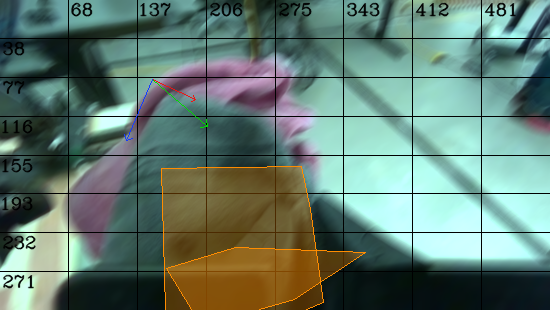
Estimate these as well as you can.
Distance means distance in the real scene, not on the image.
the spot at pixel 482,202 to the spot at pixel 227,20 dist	290 cm
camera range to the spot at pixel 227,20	308 cm
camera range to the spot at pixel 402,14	356 cm
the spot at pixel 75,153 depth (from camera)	55 cm
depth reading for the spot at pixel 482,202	154 cm
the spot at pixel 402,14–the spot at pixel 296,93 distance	232 cm
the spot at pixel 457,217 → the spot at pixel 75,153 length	167 cm
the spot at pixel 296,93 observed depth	229 cm
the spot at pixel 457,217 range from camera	147 cm
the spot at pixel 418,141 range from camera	189 cm
